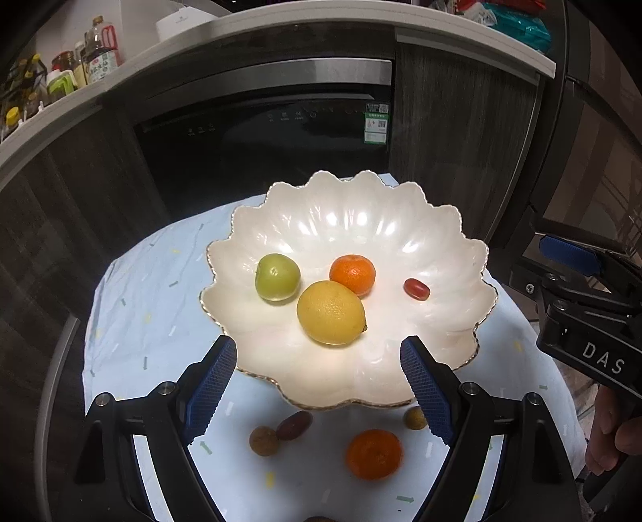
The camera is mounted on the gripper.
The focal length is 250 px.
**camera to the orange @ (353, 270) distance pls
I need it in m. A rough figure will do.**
0.24 metres

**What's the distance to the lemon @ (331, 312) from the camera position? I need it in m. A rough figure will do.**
0.20 metres

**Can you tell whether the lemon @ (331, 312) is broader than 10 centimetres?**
no

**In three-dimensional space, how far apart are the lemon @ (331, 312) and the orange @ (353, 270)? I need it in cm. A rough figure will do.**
6 centimetres

